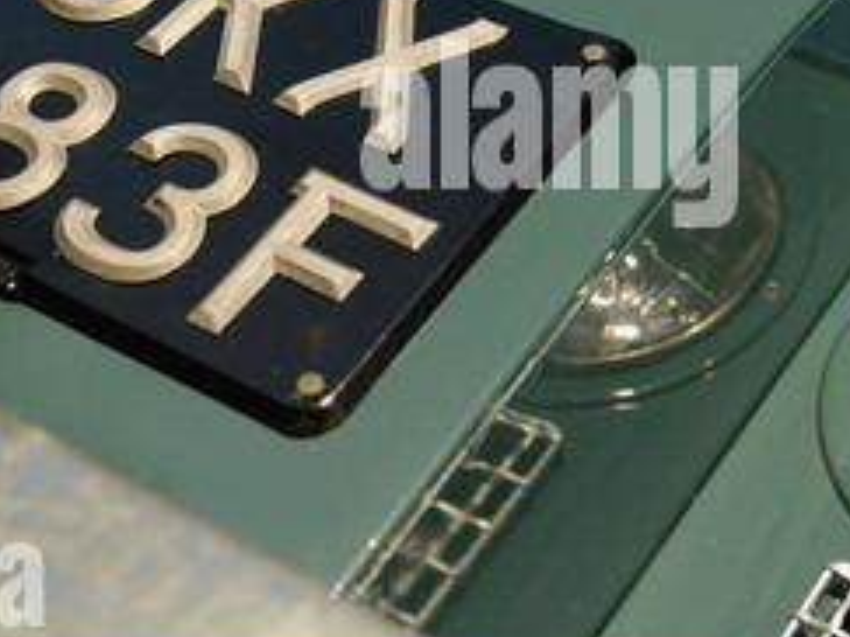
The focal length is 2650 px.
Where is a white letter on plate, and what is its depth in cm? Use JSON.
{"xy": [302, 257], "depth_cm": 99.0}
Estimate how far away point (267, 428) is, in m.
0.954
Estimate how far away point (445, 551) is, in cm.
97.0
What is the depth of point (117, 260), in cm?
99.1
